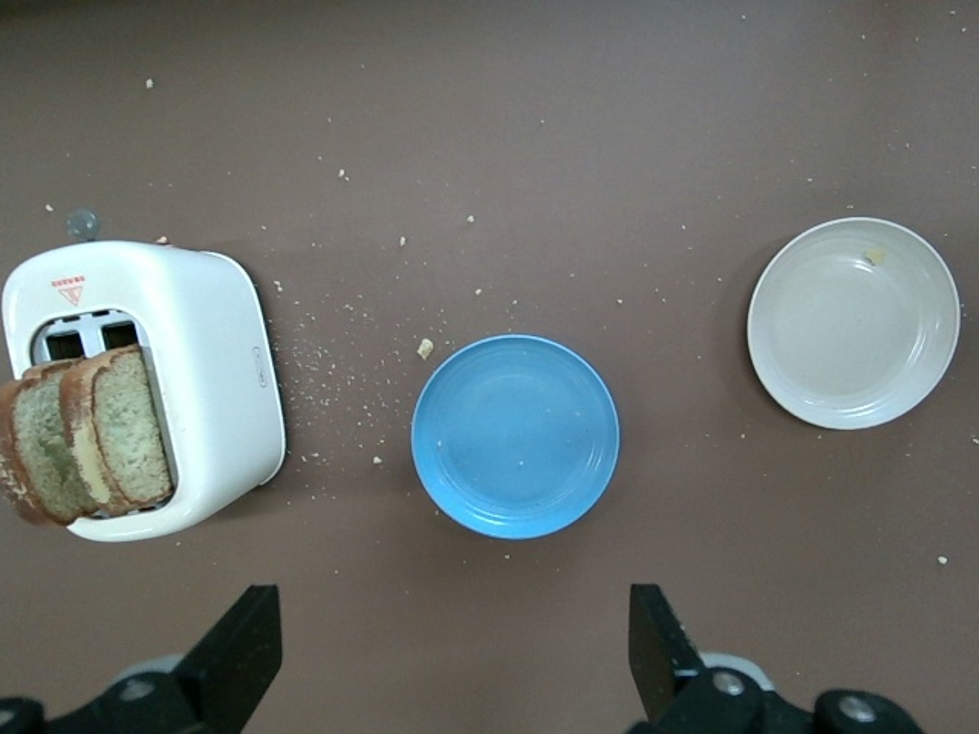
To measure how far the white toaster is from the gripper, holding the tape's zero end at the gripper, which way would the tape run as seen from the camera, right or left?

left

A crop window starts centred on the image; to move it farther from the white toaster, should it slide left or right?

right

